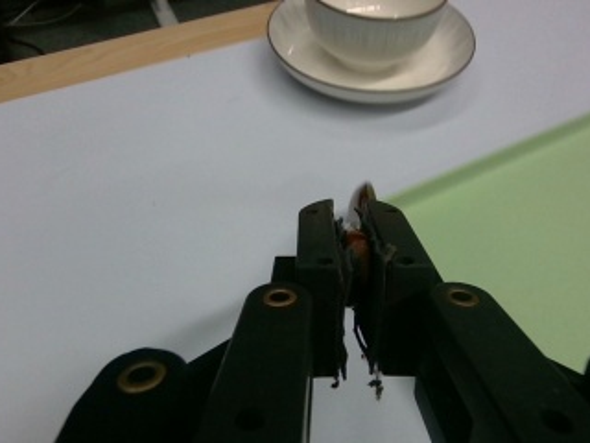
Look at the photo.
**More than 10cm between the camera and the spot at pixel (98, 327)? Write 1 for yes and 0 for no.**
1

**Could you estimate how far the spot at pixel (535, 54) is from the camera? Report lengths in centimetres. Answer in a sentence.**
The depth of the spot at pixel (535, 54) is 38.2cm.

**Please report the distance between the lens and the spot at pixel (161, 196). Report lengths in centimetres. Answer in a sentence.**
The spot at pixel (161, 196) is at a depth of 28.4cm.

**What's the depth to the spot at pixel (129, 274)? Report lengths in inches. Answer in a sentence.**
The distance between the lens and the spot at pixel (129, 274) is 9.8in.

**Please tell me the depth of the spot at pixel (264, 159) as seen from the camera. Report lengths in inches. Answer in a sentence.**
Seen from the camera, the spot at pixel (264, 159) lies at a depth of 11.9in.

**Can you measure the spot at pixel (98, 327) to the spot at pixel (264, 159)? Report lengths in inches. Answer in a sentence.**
The distance from the spot at pixel (98, 327) to the spot at pixel (264, 159) is 6.2in.

